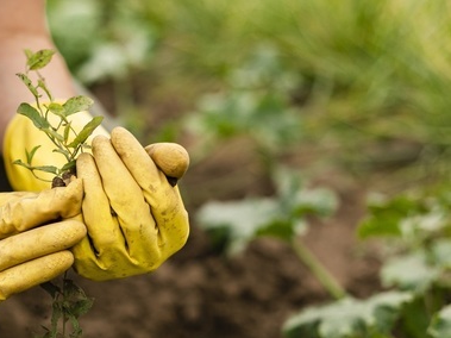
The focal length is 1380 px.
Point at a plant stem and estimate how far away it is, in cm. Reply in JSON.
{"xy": [318, 269], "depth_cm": 162.2}
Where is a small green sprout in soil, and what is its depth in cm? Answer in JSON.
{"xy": [66, 289], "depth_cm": 118.0}
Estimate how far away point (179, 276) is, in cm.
177.1
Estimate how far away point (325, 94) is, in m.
2.192
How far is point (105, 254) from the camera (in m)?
1.172
